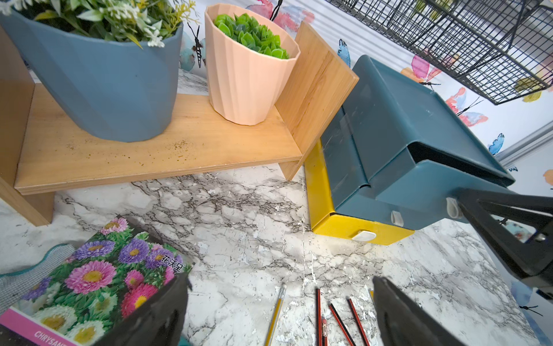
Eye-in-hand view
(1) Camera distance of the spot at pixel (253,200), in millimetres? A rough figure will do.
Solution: 352
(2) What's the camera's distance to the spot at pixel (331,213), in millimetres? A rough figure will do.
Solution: 311
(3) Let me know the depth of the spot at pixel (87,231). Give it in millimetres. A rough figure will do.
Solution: 237
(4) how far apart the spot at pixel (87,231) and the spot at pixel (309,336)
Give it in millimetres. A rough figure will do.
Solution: 312
